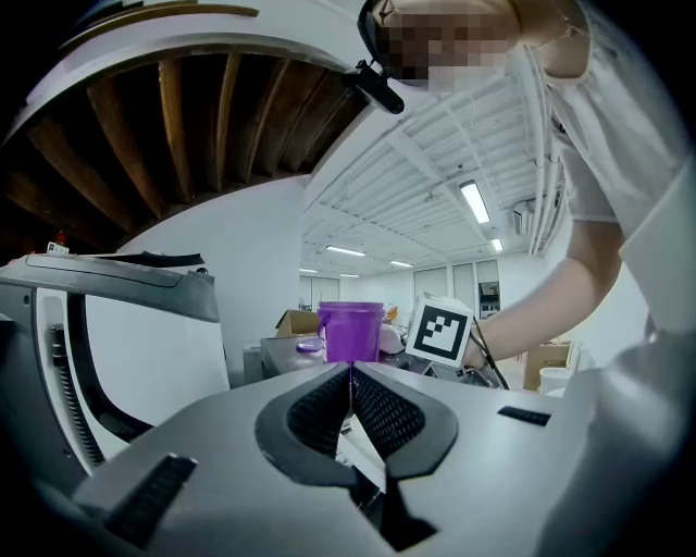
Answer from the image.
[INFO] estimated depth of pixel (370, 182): 7 feet
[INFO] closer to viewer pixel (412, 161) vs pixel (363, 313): pixel (363, 313)
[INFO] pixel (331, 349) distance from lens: 1 foot
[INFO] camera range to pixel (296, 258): 6 feet
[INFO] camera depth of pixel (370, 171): 6 feet
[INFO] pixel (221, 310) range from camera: 4 feet
